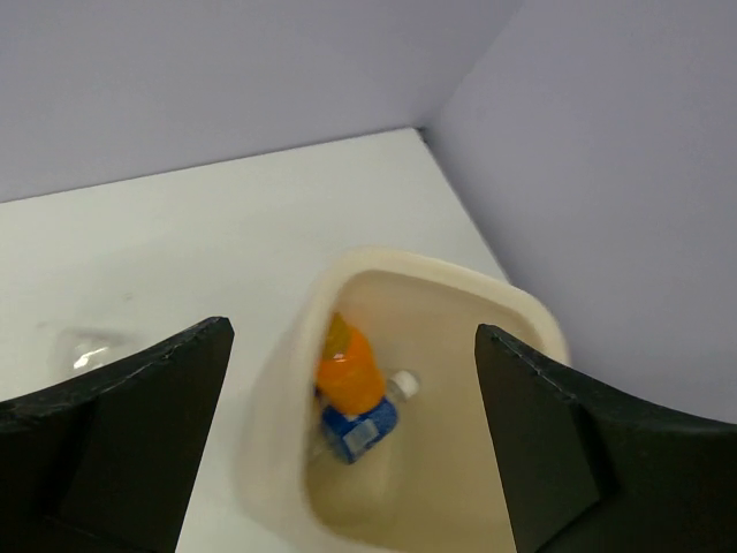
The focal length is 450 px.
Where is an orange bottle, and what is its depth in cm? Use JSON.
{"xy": [349, 379], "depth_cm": 42.1}
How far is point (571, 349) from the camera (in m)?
0.73
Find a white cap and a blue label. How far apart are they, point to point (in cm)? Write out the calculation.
White cap: at (405, 380), depth ≈ 47.8 cm
Blue label: at (351, 437), depth ≈ 44.6 cm
Offset across the image ≈ 7.4 cm
Depth offset = 47.8 − 44.6 = 3.2 cm
Distance = √(offset across the image² + depth offset²) = √(7.4² + 3.2²) = 8.1 cm
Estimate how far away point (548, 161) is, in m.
0.66
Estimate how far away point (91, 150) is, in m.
0.47
